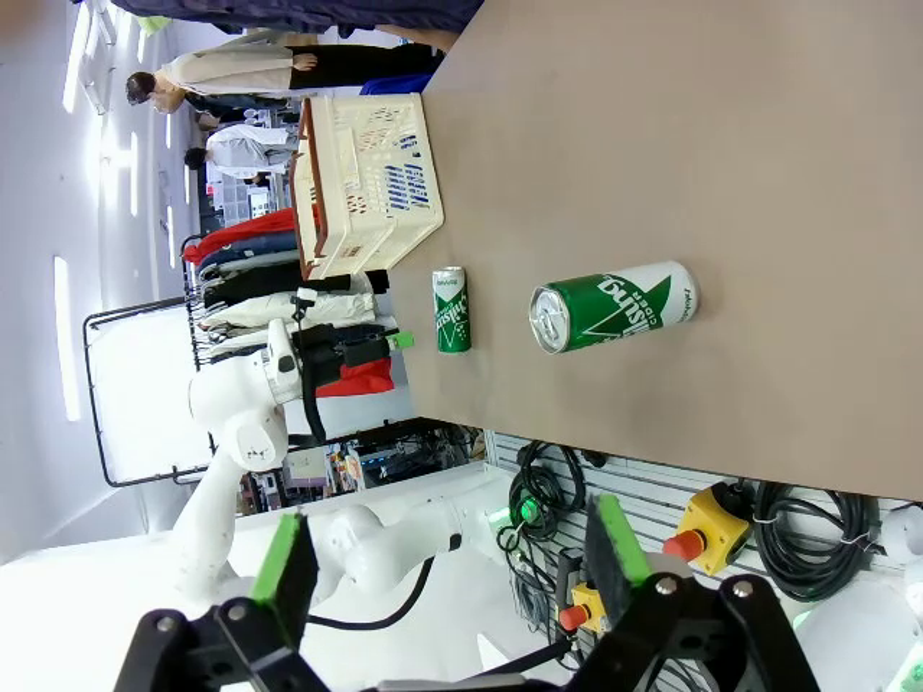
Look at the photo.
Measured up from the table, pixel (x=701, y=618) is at 263 millimetres.
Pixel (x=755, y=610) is 255 millimetres above the table.
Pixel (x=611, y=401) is 0 millimetres above the table.
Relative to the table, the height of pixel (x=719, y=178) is 0 millimetres.
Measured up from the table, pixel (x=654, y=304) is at 54 millimetres.
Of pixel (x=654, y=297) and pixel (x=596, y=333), pixel (x=596, y=333) is higher.
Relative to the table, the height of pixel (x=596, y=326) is 112 millimetres.
